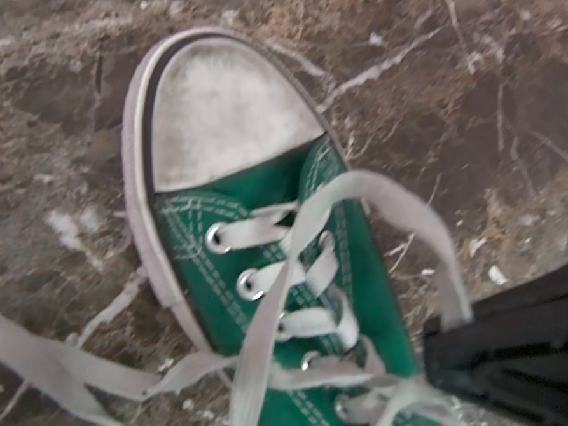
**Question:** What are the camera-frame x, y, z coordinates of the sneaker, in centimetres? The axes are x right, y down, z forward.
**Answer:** (-0.8, 1.3, 14.7)

